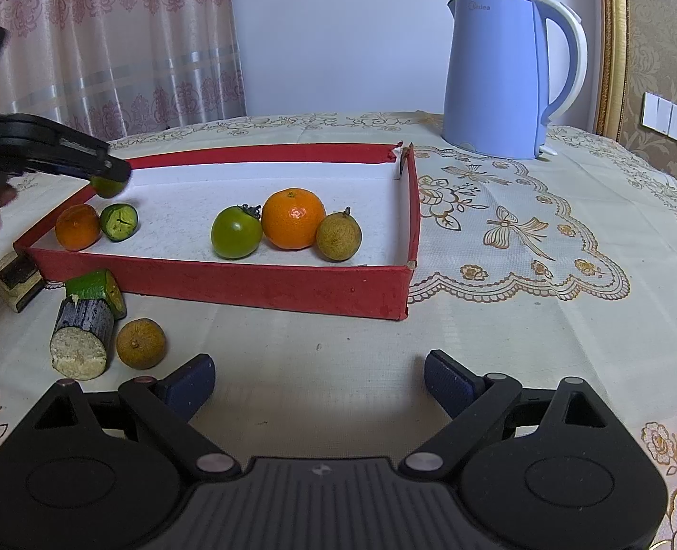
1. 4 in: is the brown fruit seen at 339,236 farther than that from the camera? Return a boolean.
True
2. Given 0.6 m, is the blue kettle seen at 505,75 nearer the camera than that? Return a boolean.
True
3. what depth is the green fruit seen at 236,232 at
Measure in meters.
0.210 m.
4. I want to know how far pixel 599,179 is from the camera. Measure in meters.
0.359 m.
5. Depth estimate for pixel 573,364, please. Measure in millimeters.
148 mm.
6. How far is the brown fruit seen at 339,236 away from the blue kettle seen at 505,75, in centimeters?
32.9 cm.
